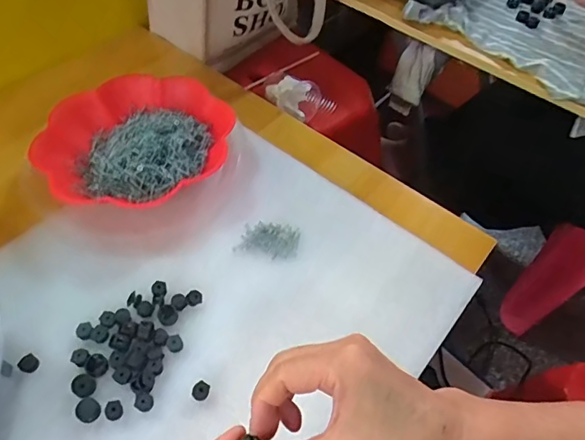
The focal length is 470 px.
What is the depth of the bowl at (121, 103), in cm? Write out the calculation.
Opposite edges: (30, 144), (227, 155)
Physical size ≈ 22.5 cm
Size in the image = √((227 - 30)² + (155 - 144)²) = 197 px
Distance from the camera = focal length · physical size / size in the image = 470 · 22.5 / 197 = 53.7 cm
